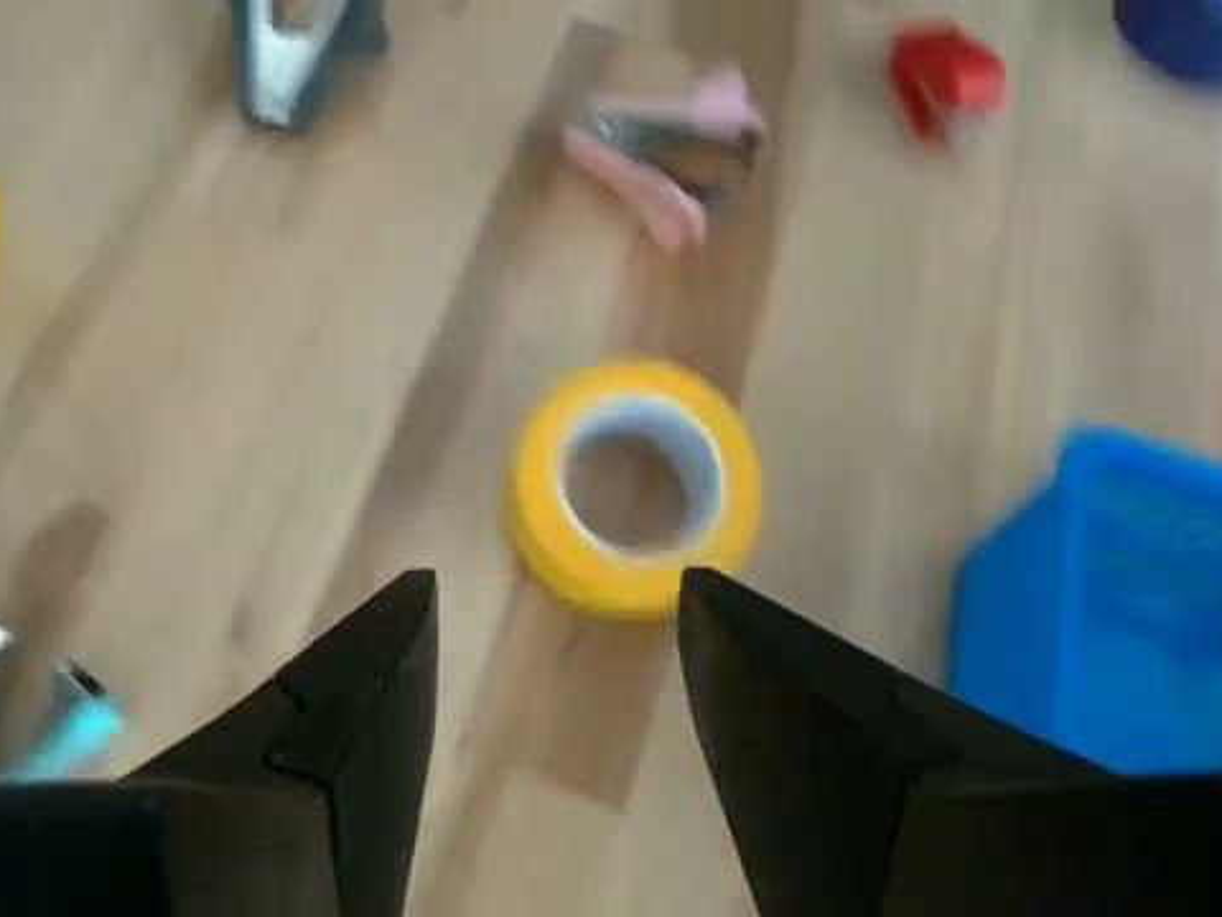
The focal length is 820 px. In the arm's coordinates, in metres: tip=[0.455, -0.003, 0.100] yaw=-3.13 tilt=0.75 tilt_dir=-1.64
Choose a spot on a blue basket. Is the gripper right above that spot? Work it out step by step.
Blue basket: pixel (1123, 587)
Where the gripper would land: (502, 688)
Gap right in the picture ≈ 0.166 m
Gap up in the picture ≈ 0.027 m
Picture right, in the arm's axes = (cos(yaw), sin(yaw)) = (cos(-3.13), sin(-3.13)) = (-1.000, -0.012)
Picture up, in the arm's axes = (-sin(yaw), cos(yaw)) = (0.012, -1.000)
Move = gap right × picture right + gap up × picture up = 0.166 × (-1.000, -0.012) + 0.027 × (0.012, -1.000) = (-0.166, -0.029) m
Target = tip + move = (0.455, -0.003) + (-0.166, -0.029) = (0.289, -0.032) m
Length of the move = √((-0.166)² + (-0.029)²) = 0.169 m
Lined up (within 0.02 m)? 0.169 ≥ 0.02, so no
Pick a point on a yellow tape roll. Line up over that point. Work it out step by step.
Yellow tape roll: pixel (637, 398)
Where the gripper would land: (502, 688)
Gap right in the picture ≈ 0.032 m
Gap up in the picture ≈ 0.068 m
Picture right, in the arm's axes = (cos(yaw), sin(yaw)) = (cos(-3.13), sin(-3.13)) = (-1.000, -0.012)
Picture up, in the arm's axes = (-sin(yaw), cos(yaw)) = (0.012, -1.000)
Move = gap right × picture right + gap up × picture up = 0.032 × (-1.000, -0.012) + 0.068 × (0.012, -1.000) = (-0.031, -0.068) m
Target = tip + move = (0.455, -0.003) + (-0.031, -0.068) = (0.424, -0.071) m
Length of the move = √((-0.031)² + (-0.068)²) = 0.075 m
Lined up before the move (within 0.02 m)? 0.075 ≥ 0.02, so no
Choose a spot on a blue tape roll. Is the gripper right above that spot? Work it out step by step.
Blue tape roll: pixel (1215, 39)
Where the gripper would land: (502, 688)
Gap right in the picture ≈ 0.237 m
Gap up in the picture ≈ 0.210 m
Picture right, in the arm's axes = (cos(yaw), sin(yaw)) = (cos(-3.13), sin(-3.13)) = (-1.000, -0.012)
Picture up, in the arm's axes = (-sin(yaw), cos(yaw)) = (0.012, -1.000)
Move = gap right × picture right + gap up × picture up = 0.237 × (-1.000, -0.012) + 0.210 × (0.012, -1.000) = (-0.234, -0.213) m
Target = tip + move = (0.455, -0.003) + (-0.234, -0.213) = (0.221, -0.216) m
Length of the move = √((-0.234)² + (-0.213)²) = 0.316 m
Lined up (within 0.02 m)? 0.316 ≥ 0.02, so no
